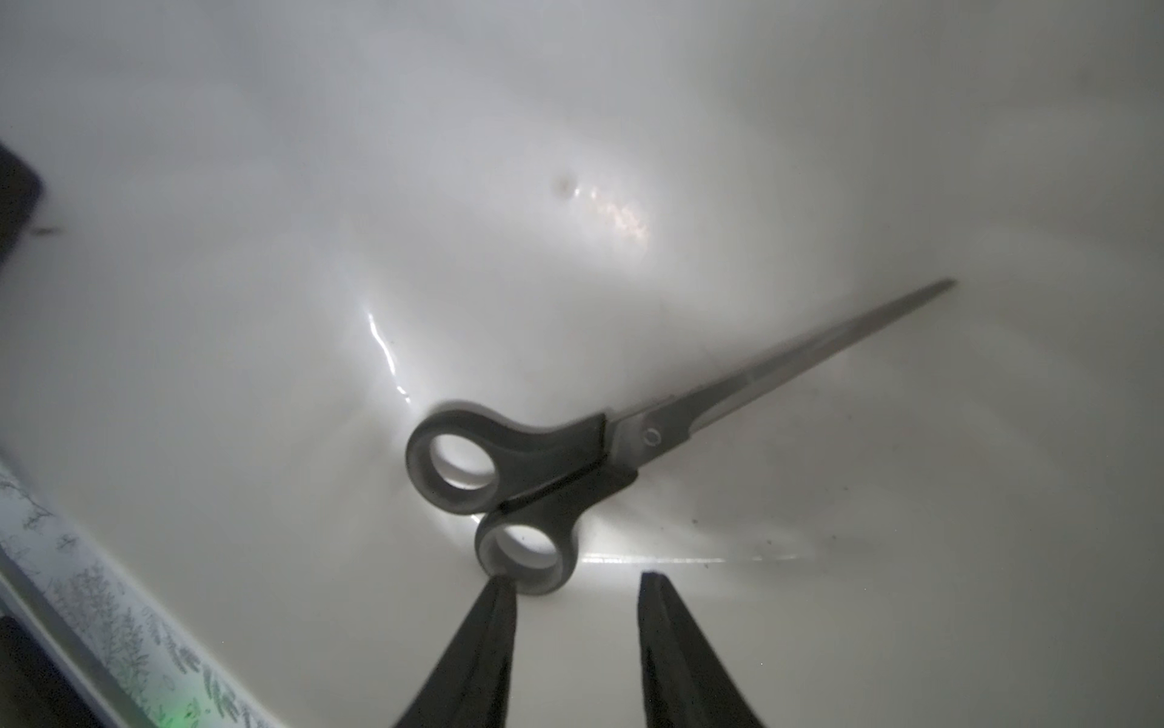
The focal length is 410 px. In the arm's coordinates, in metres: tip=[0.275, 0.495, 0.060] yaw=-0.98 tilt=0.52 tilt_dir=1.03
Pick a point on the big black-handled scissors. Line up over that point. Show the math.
Big black-handled scissors: pixel (564, 468)
Where the gripper would land: (607, 531)
Error right in the image ≈ -0.010 m
Error up in the image ≈ 0.022 m
Image right, in the arm's axes = (cos(yaw), sin(yaw)) = (cos(-0.98), sin(-0.98)) = (0.557, -0.830)
Image up, in the arm's axes = (-sin(yaw), cos(yaw)) = (0.830, 0.557)
Move = error right × image right + error up × image up = -0.010 × (0.557, -0.830) + 0.022 × (0.830, 0.557) = (0.013, 0.021) m
Goal = tip + move = (0.275, 0.495) + (0.013, 0.021) = (0.288, 0.516) m
Length of the move = √(0.013² + 0.021²) = 0.025 m
Lined up before the move (within 0.02 m)? 0.025 ≥ 0.02, so no
